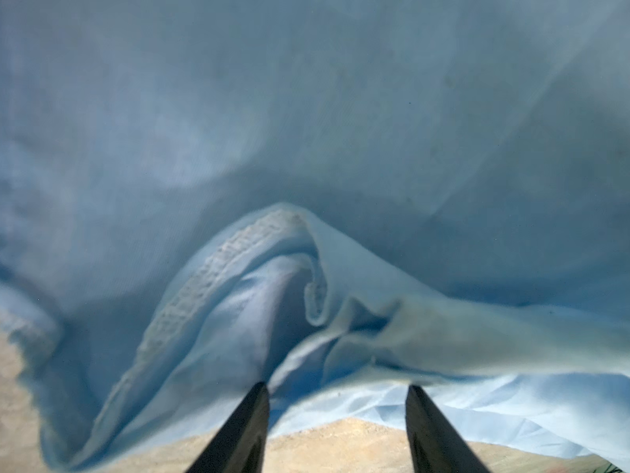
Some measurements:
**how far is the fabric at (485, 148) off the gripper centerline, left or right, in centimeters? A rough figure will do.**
Right 5 cm

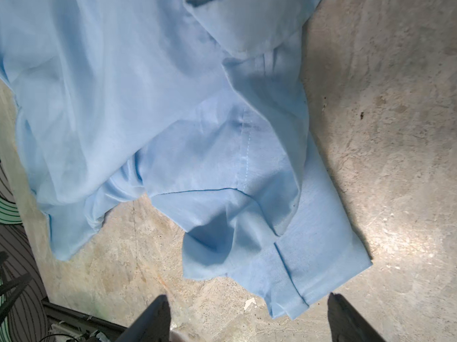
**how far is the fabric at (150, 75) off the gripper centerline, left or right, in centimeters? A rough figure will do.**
Left 7 cm

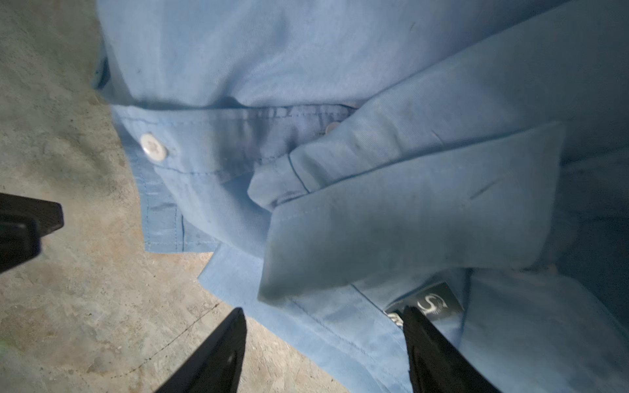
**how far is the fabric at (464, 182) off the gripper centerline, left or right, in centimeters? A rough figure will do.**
Right 5 cm

